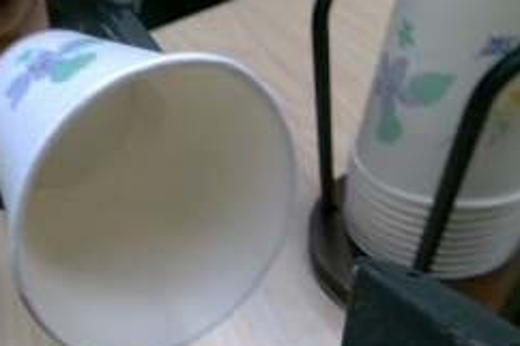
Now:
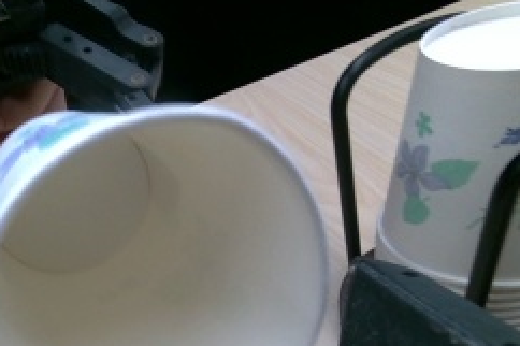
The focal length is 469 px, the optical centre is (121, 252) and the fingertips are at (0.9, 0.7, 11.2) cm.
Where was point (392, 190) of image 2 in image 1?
[368, 110]
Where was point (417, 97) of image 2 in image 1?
[403, 4]
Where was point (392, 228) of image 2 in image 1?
[365, 149]
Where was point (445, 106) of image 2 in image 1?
[430, 13]
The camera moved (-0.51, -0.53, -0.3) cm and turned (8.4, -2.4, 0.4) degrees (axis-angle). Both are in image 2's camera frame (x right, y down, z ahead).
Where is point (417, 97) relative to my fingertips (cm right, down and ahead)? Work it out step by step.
Match in image 1: (403, 4)
Lens distortion: small
With the camera's turn undone = (403, 4) rotated by (-8.4, 2.4, -0.4) degrees = (410, 79)
Shift in y = 79 - 97 = -18 px
Pixels from centre = 79 - 252 = -173 px
Depth = (focal length · move down - pixels from centre · move ahead) / shift = (469 · (-0.53) - (-173) · (-0.3)) / (-18) = (-248.57 - 51.9) / (-18) = -300.47 / (-18) = 16.7 cm
Right of the camera ≈ 10.7 cm
Down from the camera ≈ -5.6 cm
From the fingertips = (right, down, depth) - fingertips = (10.7, -5.6, 16.7) - (0.9, 0.7, 11.2) = (9.8, -6.3, 5.5) cm
Between the fingers? no
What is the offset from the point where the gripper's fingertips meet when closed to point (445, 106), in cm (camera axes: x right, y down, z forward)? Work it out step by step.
Match in image 1: (430, 13)
Lens distortion: small
With the camera's turn undone = (430, 13) rotated by (-8.4, 2.4, -0.4) degrees = (437, 87)
Shift in y = 87 - 106 = -19 px
Pixels from centre = 87 - 252 = -165 px
Depth = (focal length · move down - pixels from centre · move ahead) / shift = (469 · (-0.53) - (-165) · (-0.3)) / (-19) = (-248.57 - 49.5) / (-19) = -298.07 / (-19) = 15.7 cm
Right of the camera ≈ 11.0 cm
Down from the camera ≈ -5.0 cm
From the fingertips = (right, down, depth) - fingertips = (11.0, -5.0, 15.7) - (0.9, 0.7, 11.2) = (10.1, -5.7, 4.5) cm
Between the fingers? no
